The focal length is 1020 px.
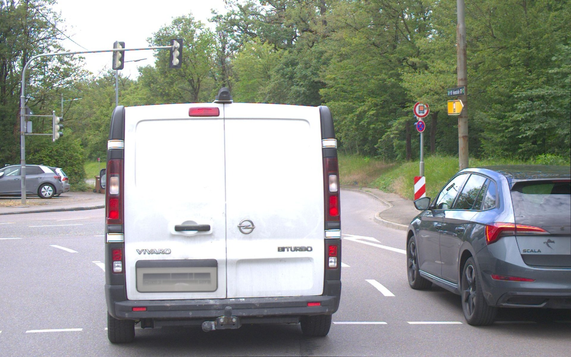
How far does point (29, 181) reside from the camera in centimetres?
4516

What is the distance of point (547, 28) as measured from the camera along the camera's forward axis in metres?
30.9

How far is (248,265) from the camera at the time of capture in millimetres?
7424

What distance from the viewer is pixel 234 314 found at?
24.2ft

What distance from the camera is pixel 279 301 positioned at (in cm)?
746

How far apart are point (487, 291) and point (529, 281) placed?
2.29 ft

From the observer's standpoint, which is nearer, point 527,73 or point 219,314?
point 219,314

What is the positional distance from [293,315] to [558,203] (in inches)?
100

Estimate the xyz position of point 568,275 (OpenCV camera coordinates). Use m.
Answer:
(2.31, 0.81, 8.26)

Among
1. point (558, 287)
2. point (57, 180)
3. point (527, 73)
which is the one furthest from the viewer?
point (57, 180)

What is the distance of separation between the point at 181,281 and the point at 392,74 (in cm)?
4815

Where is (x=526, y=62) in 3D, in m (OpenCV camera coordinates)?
(7.32, -3.36, 30.67)

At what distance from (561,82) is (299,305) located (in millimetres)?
25032

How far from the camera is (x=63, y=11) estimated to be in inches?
2289

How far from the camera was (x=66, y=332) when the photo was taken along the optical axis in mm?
9072

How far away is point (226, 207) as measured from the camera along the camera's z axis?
745cm

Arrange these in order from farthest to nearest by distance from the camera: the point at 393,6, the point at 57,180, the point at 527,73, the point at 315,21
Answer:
the point at 315,21 > the point at 393,6 > the point at 57,180 > the point at 527,73

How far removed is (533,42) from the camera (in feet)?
101

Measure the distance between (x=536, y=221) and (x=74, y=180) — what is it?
41.9m

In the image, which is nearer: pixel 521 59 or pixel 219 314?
pixel 219 314

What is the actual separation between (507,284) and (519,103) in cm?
2376

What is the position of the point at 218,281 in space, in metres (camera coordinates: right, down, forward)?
(-0.47, 0.76, 7.33)

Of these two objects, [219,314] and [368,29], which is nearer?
[219,314]
